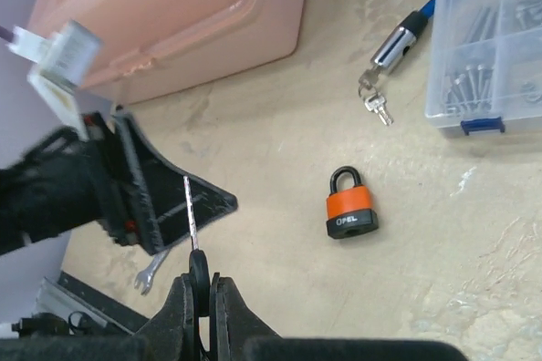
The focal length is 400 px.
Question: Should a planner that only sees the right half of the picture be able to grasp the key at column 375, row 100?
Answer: Yes

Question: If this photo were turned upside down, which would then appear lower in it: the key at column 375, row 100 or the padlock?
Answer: The key

